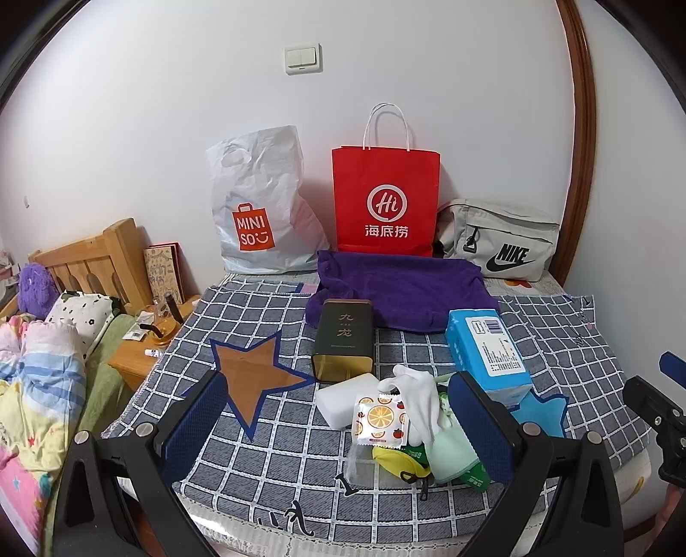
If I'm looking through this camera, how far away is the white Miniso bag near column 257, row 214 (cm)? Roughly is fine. Roughly 48 centimeters.
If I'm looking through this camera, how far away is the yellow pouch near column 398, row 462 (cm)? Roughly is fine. Roughly 24 centimeters.
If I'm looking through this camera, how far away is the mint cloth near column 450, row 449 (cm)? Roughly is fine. Roughly 23 centimeters.
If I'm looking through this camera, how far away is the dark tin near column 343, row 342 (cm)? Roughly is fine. Roughly 34 centimeters.
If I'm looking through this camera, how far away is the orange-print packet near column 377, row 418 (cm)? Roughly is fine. Roughly 27 centimeters.
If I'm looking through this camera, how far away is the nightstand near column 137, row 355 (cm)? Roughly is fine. Roughly 60 centimeters.
